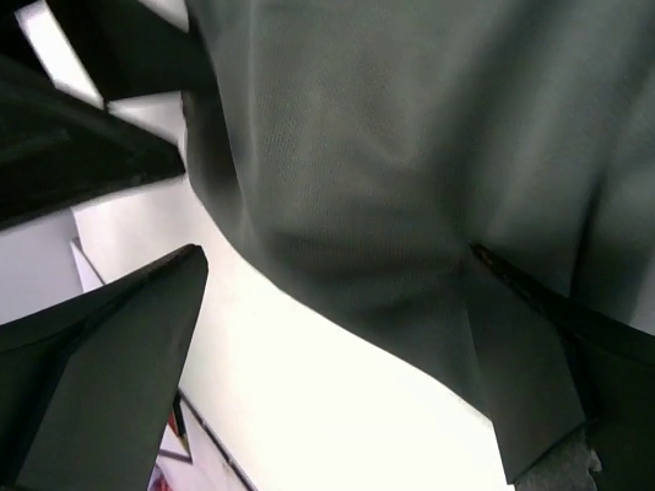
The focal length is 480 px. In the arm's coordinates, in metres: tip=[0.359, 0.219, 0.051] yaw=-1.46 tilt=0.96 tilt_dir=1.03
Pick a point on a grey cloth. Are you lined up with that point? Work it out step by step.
Grey cloth: pixel (450, 76)
Where the gripper would land if lowered straight down: (368, 244)
Error right in the image ≈ 0.021 m
Error up in the image ≈ 0.055 m
Image right, in the arm's axes = (cos(yaw), sin(yaw)) = (cos(-1.46), sin(-1.46)) = (0.111, -0.994)
Image up, in the arm's axes = (-sin(yaw), cos(yaw)) = (0.994, 0.111)
Move = error right × image right + error up × image up = 0.021 × (0.111, -0.994) + 0.055 × (0.994, 0.111) = (0.057, -0.015) m
New position = tip + move = (0.359, 0.219) + (0.057, -0.015) = (0.416, 0.204) m
Distance to move = √(0.057² + (-0.015)²) = 0.059 m
Lined up (within 0.02 m)? 0.059 ≥ 0.02, so no
